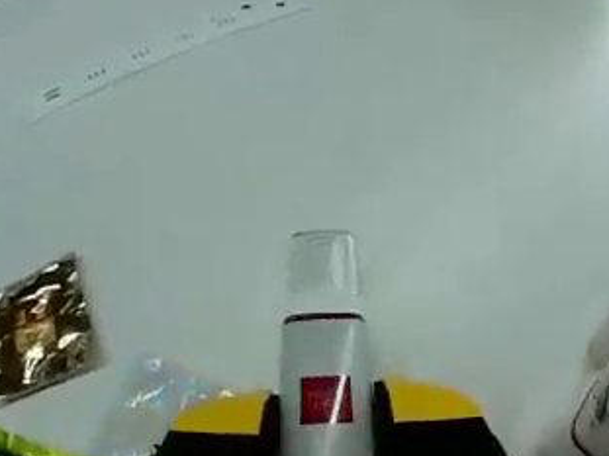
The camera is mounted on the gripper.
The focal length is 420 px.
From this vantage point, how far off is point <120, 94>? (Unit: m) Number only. 0.278
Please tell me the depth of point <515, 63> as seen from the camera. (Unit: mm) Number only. 302
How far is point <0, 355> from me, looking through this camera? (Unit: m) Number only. 0.155
